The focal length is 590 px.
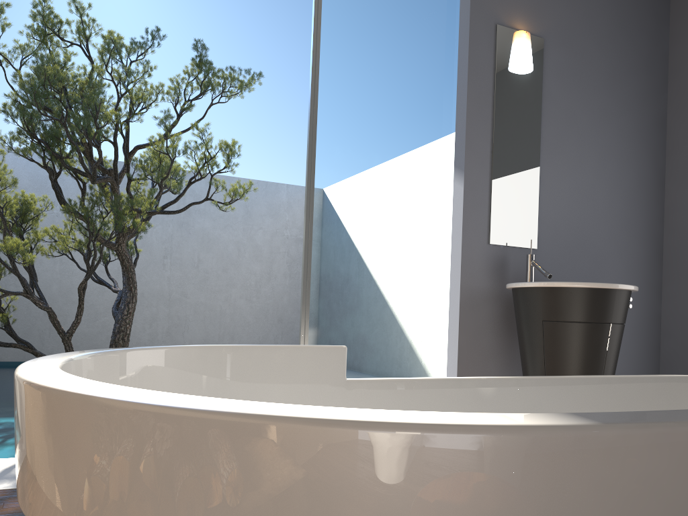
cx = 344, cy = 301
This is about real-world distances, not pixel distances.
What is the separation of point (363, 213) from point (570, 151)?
146 cm

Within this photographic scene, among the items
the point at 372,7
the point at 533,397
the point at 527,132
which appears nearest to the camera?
the point at 533,397

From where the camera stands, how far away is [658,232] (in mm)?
4016

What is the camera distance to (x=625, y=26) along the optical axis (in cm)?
388

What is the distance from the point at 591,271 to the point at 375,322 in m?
1.52

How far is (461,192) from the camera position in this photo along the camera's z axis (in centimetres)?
334

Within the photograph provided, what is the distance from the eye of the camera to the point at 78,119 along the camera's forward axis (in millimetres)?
4148

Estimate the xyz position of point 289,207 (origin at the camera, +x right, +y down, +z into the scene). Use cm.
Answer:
(-85, -146, 923)

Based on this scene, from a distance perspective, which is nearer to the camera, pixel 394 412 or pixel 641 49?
pixel 394 412

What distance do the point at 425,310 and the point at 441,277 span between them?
218 mm

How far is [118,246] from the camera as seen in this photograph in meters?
5.42

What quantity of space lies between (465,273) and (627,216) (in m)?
1.36

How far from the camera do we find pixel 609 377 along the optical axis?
1.62 meters

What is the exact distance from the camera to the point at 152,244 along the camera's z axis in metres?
8.35

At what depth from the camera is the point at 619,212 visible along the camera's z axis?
3859 mm

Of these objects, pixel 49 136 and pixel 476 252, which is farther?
pixel 49 136

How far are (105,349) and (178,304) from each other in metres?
7.85

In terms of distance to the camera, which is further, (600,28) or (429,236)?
(600,28)

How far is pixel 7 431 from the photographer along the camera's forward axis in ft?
12.5

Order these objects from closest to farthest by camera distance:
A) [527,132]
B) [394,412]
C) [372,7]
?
[394,412] < [372,7] < [527,132]

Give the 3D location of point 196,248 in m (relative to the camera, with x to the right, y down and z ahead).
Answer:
(-2.14, -0.77, 8.61)

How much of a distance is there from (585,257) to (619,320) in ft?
3.01

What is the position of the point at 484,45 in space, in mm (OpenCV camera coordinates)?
(804, -1461, 3394)
